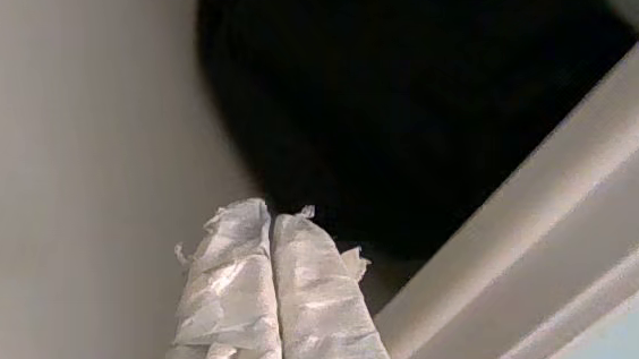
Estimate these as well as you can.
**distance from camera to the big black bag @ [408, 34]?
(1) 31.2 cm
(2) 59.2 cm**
2

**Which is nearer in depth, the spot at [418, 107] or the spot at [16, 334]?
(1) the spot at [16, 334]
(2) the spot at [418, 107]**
1

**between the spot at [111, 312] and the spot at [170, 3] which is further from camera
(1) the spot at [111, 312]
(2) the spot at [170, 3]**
2

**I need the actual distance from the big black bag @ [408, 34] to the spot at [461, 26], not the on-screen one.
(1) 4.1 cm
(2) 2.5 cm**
1

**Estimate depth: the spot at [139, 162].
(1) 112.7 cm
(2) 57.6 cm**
2

